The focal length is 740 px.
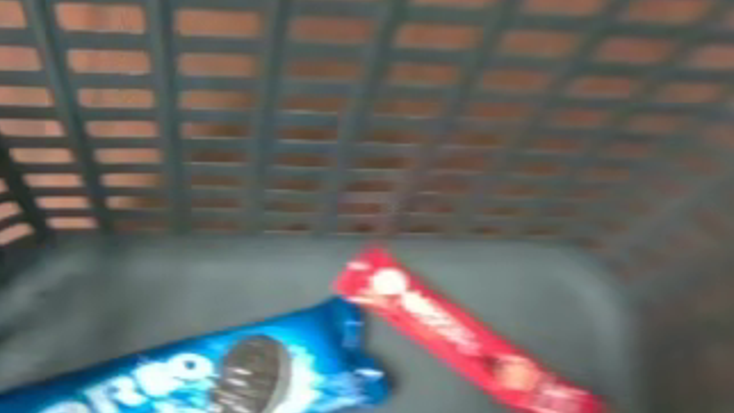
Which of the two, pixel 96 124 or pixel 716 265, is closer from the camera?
pixel 96 124

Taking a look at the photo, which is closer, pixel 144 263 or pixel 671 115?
pixel 671 115

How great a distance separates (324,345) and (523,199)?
0.12 m

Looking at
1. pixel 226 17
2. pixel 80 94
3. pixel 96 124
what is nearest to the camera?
pixel 226 17

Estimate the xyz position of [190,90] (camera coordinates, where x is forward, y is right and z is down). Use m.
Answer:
(0.268, -0.064, -0.042)

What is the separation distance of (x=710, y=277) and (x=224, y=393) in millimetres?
241

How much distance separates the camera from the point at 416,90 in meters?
0.28

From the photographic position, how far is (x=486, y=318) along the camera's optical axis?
41.1cm

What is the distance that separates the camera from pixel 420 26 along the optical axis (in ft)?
0.80

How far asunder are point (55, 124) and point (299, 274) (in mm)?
160

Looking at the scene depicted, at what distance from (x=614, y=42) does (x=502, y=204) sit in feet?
0.43

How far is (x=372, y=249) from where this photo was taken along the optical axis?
406 mm

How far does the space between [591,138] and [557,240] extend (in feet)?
0.36

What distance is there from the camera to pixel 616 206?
1.253 feet

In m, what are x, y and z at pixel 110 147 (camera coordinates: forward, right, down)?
(0.301, -0.105, -0.024)

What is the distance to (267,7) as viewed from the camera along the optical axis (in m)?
0.23

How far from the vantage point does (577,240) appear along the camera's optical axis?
0.42 metres

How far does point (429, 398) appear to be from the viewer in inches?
15.37

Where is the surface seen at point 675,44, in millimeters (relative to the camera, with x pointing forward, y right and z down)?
(264, 108, -57)

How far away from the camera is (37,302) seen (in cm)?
36.9

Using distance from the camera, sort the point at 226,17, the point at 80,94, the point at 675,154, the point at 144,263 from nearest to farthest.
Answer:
the point at 226,17, the point at 80,94, the point at 675,154, the point at 144,263

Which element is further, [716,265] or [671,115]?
[716,265]

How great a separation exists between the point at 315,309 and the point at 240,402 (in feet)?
0.21
